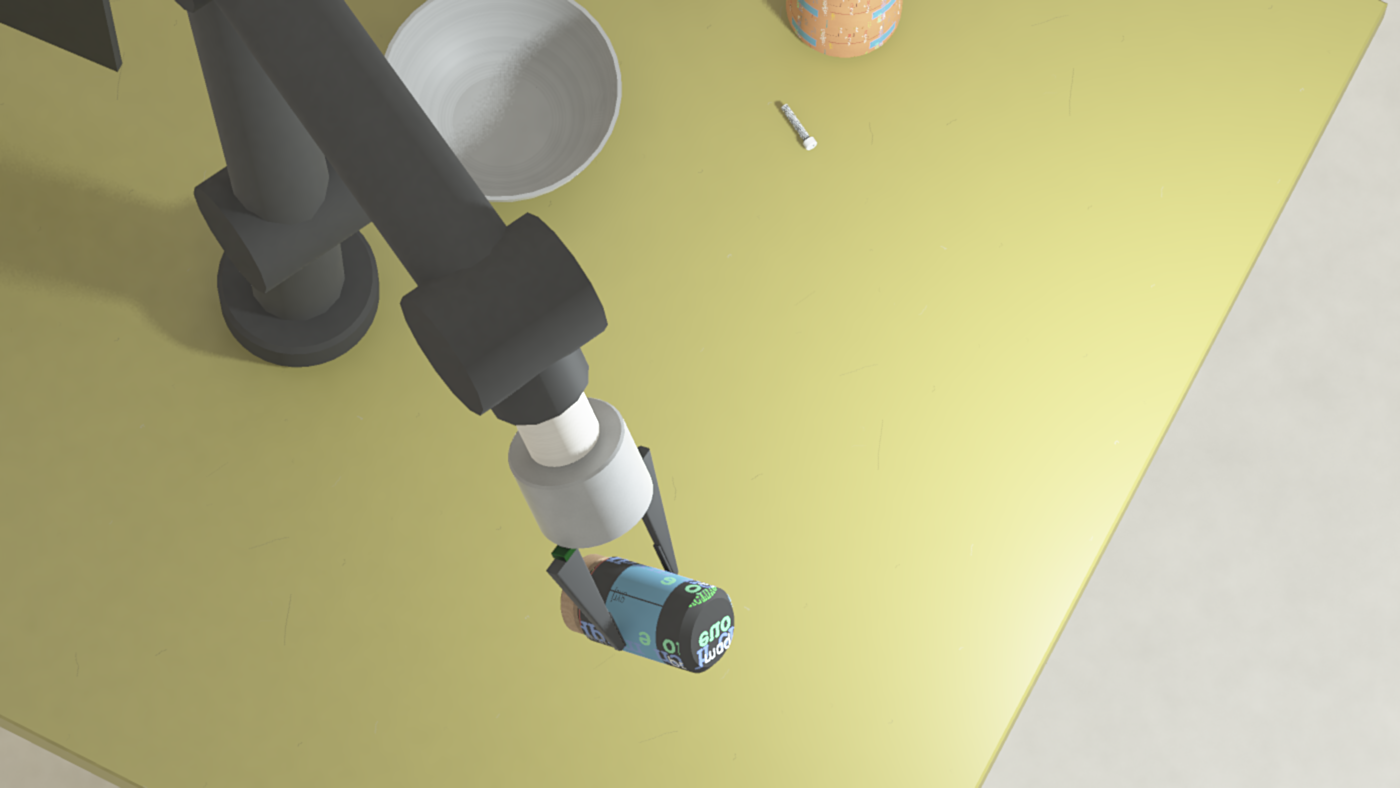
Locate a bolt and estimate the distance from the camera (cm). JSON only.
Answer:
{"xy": [799, 128], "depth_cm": 433.5}

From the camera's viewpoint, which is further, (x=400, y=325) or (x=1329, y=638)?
(x=1329, y=638)

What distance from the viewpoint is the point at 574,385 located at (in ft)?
12.130

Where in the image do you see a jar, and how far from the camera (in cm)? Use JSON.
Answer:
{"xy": [657, 613], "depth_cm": 384.4}

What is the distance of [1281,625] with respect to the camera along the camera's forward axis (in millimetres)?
5048

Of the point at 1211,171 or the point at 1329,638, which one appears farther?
the point at 1329,638

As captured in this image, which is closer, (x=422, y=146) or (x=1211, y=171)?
(x=422, y=146)

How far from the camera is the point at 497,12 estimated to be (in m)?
4.337

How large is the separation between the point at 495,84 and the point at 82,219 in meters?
0.333

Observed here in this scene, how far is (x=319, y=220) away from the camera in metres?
4.089

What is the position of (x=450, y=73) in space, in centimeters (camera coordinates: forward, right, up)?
(434.6, -19.2, 24.6)

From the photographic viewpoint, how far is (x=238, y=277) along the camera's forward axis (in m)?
4.257

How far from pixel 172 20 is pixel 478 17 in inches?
9.45

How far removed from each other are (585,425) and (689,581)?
6.99 inches

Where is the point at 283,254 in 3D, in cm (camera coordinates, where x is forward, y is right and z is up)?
(408.5, -30.1, 10.1)

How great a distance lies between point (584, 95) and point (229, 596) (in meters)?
0.477

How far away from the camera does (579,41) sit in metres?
4.326

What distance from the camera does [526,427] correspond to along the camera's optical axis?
3.723m

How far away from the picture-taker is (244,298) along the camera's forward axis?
4.251 meters
